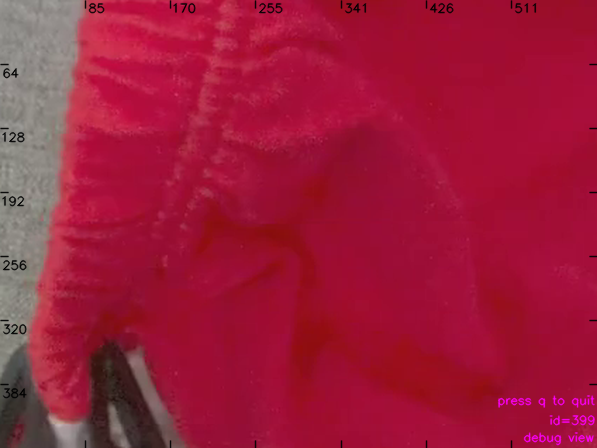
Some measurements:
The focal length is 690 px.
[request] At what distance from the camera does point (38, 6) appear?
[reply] Somewhere near 0.120 m.
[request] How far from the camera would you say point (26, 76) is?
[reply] That's 0.118 m.
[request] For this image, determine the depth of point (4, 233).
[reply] 0.115 m from the camera.
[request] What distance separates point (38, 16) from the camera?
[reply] 0.120 m.
